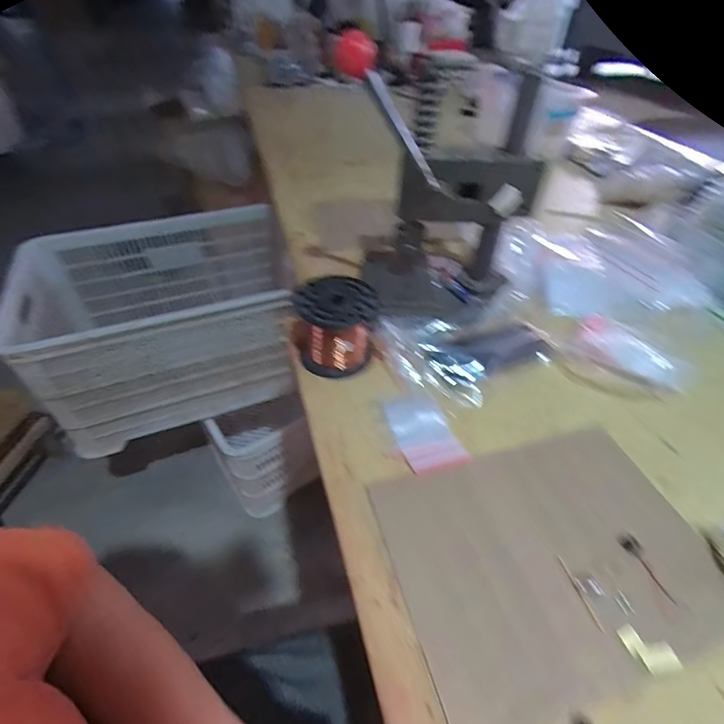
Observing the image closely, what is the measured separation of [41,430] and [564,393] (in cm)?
133.5

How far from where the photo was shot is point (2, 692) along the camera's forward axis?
220 millimetres

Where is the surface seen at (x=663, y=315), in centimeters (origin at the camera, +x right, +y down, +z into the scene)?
(44.1, -6.8, 60.3)

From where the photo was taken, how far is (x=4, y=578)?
242mm

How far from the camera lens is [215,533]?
3.718ft

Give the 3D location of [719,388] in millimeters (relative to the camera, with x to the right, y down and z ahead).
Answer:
(447, 33, 516)

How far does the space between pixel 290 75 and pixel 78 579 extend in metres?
2.256

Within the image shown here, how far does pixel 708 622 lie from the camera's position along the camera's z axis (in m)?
0.325

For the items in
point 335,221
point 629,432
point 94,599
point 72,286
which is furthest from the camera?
point 72,286

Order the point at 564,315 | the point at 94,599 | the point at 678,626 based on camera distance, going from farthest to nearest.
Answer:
the point at 564,315 → the point at 678,626 → the point at 94,599

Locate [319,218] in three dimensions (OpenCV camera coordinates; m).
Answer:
(-0.092, -0.309, 0.889)

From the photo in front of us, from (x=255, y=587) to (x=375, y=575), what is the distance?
851mm

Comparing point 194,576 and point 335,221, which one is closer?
point 335,221

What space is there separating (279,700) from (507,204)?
2.060 ft

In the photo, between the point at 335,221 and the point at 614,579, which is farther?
the point at 335,221

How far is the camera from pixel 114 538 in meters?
1.109

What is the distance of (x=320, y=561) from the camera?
1060mm

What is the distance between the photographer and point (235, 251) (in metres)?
1.128

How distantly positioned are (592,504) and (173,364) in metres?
0.739

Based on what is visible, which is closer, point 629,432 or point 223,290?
point 629,432

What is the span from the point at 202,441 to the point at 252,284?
510mm

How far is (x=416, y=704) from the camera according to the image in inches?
11.21

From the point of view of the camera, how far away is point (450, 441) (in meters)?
0.449
